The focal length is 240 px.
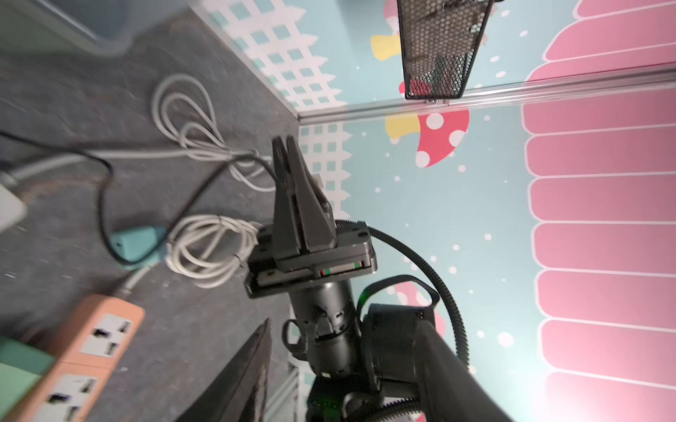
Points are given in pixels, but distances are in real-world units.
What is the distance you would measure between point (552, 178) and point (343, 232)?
65.8 centimetres

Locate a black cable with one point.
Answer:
(101,210)

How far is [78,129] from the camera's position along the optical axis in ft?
0.81

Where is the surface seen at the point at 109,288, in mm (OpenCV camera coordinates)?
(-264, 89, 268)

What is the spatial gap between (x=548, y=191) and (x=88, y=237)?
852 millimetres

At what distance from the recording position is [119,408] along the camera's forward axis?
0.903 feet

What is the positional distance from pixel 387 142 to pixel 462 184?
0.791ft

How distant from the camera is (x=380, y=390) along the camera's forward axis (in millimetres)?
191

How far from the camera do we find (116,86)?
0.911ft

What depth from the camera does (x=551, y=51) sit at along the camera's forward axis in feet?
1.68

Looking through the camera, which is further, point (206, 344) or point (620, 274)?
point (620, 274)

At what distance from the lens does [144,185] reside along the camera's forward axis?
1.004 feet

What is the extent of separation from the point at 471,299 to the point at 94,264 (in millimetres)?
710

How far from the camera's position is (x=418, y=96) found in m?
0.37

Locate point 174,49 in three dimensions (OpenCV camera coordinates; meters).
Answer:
(-0.247, -0.217, 0.350)

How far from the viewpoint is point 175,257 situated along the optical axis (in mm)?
327

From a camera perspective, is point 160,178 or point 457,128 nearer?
point 160,178

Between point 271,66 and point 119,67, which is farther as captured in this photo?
point 271,66
